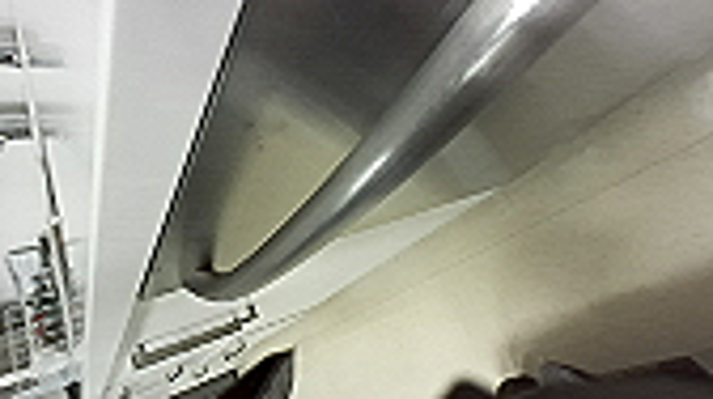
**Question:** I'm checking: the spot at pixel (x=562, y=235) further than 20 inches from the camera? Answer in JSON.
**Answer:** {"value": true}

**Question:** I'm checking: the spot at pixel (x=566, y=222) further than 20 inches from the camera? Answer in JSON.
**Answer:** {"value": true}

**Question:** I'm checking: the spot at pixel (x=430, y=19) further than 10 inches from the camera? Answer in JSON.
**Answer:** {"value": false}

